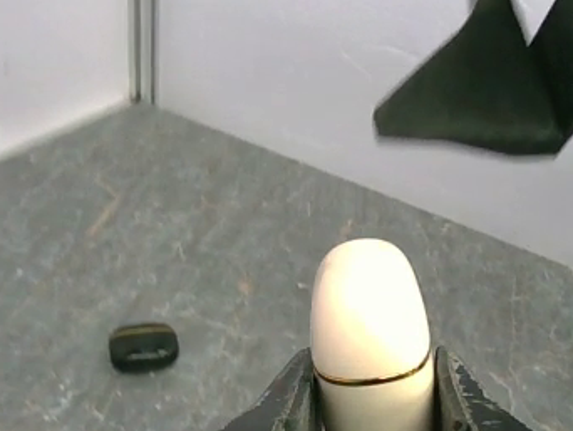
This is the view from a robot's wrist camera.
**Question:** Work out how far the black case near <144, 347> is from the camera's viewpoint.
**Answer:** 21.2 in from the camera.

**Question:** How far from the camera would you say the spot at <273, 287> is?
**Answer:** Roughly 25.8 in.

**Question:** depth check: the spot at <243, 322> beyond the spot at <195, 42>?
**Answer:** no

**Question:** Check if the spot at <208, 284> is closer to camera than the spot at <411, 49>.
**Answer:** yes

